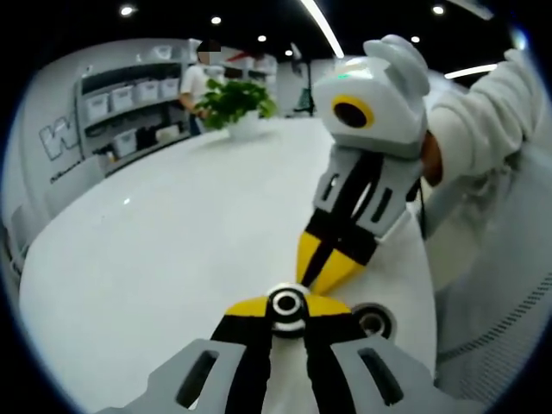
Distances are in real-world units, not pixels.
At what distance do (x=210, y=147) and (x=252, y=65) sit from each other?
3330mm

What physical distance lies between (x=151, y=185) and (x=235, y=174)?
248 millimetres

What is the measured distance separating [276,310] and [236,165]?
40.0 centimetres

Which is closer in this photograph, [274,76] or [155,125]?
[155,125]

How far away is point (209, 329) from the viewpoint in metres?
0.12

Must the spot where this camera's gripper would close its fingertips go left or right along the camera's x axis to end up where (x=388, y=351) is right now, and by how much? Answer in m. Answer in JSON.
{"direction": "right", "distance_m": 0.036}

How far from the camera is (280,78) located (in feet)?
13.62

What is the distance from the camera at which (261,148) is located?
57.9 centimetres

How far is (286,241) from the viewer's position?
0.20m

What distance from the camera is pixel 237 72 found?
267.0 cm

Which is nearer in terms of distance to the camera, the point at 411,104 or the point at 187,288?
the point at 411,104

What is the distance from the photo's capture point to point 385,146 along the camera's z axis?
106 mm

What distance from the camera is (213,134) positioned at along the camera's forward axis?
1.06 meters

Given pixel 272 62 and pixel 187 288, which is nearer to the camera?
pixel 187 288

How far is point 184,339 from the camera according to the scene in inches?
4.18

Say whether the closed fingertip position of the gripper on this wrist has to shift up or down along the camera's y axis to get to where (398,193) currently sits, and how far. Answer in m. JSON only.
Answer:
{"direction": "up", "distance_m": 0.071}

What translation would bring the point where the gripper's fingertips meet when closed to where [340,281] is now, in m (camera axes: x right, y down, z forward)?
(0.037, -0.009, 0.004)

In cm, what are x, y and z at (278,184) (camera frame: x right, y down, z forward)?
(-0.8, -5.1, 33.4)

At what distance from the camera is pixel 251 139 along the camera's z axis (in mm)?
750

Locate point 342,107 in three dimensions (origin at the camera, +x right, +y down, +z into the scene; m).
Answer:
(0.037, -0.065, 0.096)

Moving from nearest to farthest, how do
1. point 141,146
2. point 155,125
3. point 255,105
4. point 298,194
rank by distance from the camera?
point 298,194 < point 255,105 < point 141,146 < point 155,125

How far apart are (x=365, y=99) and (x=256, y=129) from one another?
77.6 centimetres

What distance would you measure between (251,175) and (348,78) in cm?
31.7

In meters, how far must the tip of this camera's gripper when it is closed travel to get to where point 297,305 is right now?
0.01

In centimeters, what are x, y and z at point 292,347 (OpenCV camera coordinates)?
(0.7, 9.8, 10.7)

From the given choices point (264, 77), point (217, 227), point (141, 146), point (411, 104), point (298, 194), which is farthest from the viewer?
point (264, 77)

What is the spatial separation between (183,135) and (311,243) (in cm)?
250.6
